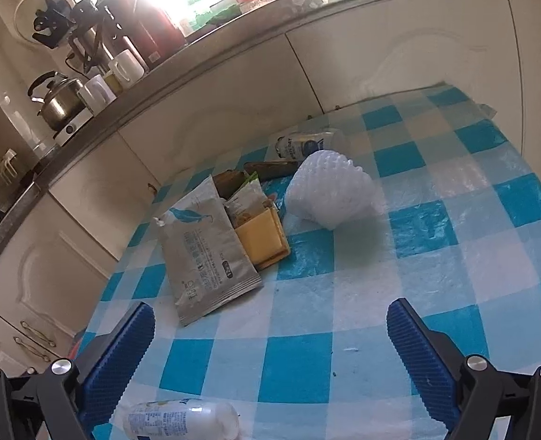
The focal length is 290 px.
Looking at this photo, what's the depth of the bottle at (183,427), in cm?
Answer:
about 15.5 cm
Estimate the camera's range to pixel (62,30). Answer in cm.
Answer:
about 74.5 cm
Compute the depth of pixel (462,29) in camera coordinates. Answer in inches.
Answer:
about 12.6 in
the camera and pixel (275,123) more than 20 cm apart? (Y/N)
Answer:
Y
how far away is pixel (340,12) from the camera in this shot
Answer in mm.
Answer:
about 352 mm
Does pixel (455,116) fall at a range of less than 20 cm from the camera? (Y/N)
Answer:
N
